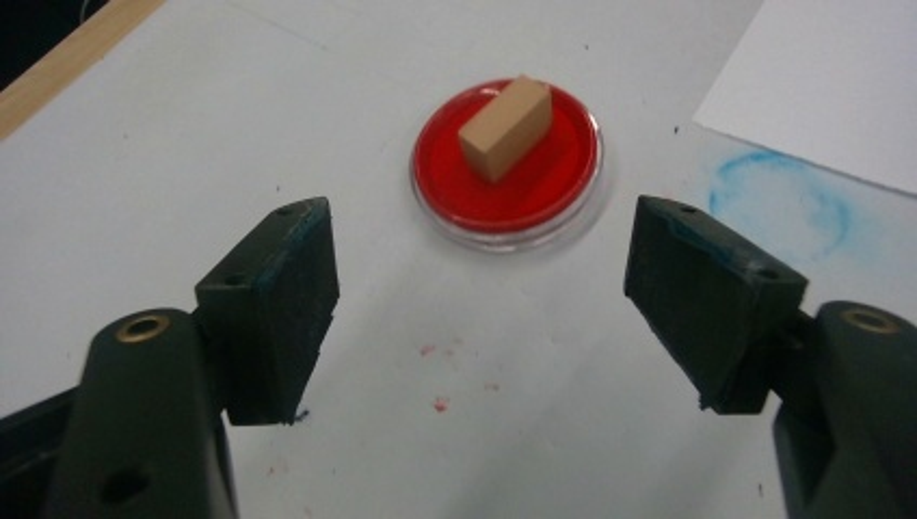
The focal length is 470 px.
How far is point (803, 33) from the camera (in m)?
0.20
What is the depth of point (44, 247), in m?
0.25
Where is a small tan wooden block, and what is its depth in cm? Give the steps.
Position in the image: (509, 128)
Endpoints: (470, 163), (548, 85)
Span in the image = sqrt((548 - 470)^2 + (163 - 85)^2) = 110 px
Actual span: about 4.0 cm
Depth = focal length * actual span / span in the image = 470 * 4.0 / 110 = 17.1 cm
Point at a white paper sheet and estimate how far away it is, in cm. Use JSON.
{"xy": [829, 81], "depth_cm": 19.0}
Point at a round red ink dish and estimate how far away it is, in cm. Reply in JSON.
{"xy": [483, 189], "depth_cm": 18.9}
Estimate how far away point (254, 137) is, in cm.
24.9
